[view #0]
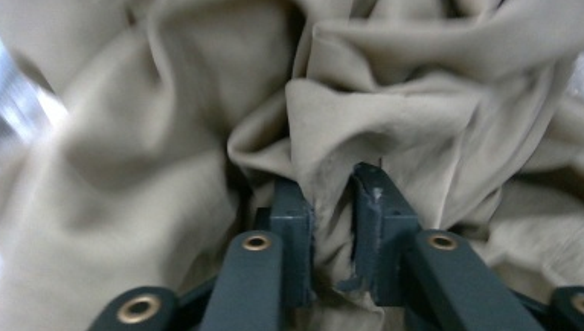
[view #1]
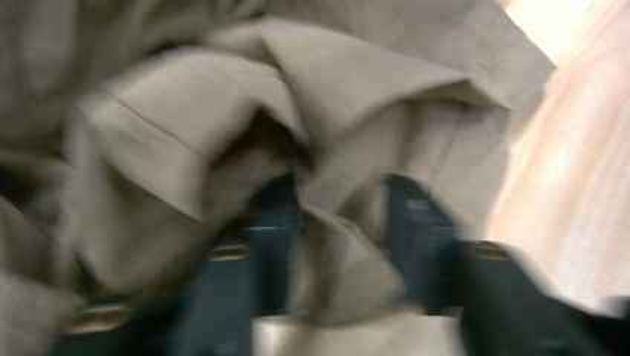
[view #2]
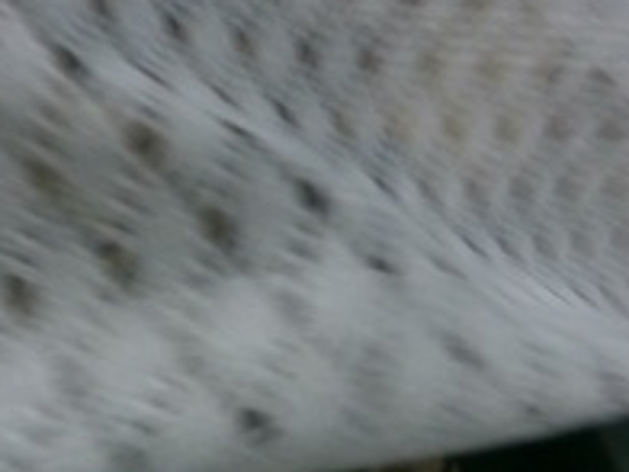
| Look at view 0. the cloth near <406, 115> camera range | 82 mm |
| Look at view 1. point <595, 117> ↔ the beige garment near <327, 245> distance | 125 mm |
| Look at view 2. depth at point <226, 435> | 65 mm |
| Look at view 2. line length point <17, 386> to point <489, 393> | 46 mm |
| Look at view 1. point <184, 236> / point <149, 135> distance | 31 mm |
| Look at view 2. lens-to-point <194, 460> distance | 64 mm |
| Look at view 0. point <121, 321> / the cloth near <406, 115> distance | 73 mm |
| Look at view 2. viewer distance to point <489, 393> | 70 mm |
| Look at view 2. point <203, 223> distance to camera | 72 mm |
